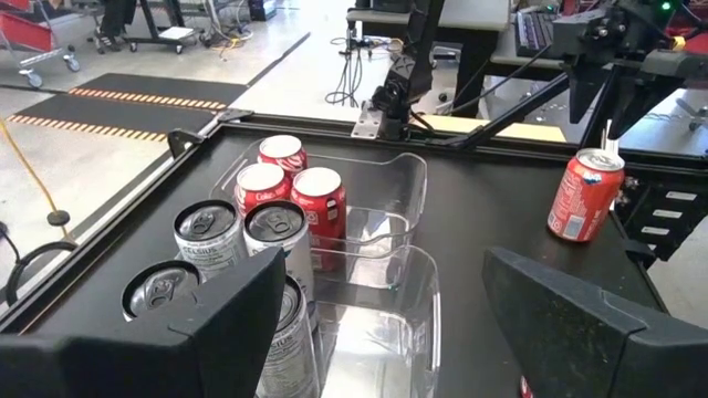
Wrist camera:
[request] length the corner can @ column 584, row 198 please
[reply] I make the corner can @ column 584, row 198 about 13.4 centimeters.
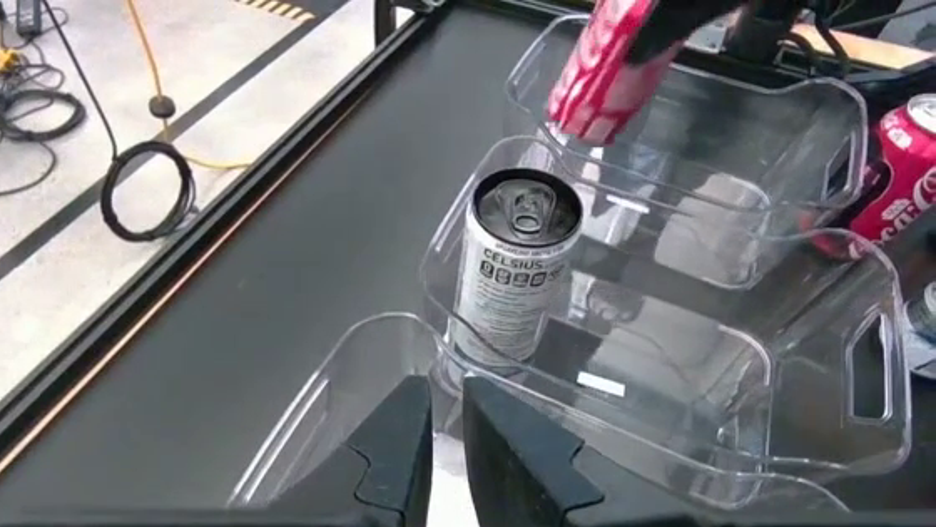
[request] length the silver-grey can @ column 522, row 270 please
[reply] I make the silver-grey can @ column 522, row 270 about 9.9 centimeters.
